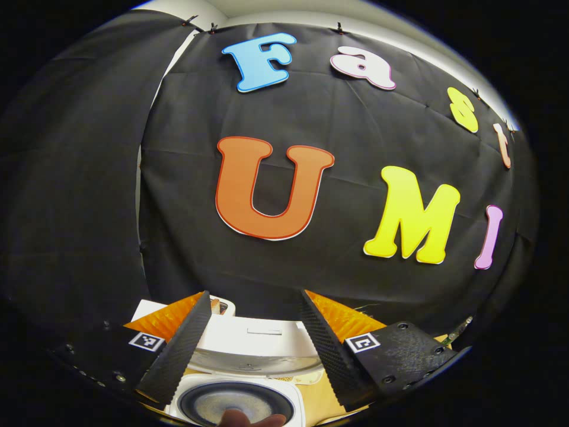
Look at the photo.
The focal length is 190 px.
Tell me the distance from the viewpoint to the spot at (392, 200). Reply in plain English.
It's roughly 45.9 centimetres from the lens.
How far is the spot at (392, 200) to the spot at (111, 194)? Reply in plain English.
roughly 77.6 centimetres
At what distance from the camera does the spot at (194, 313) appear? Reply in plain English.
Depth: 9.8 centimetres.
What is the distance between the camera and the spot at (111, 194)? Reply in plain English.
Looks like 35.4 centimetres.
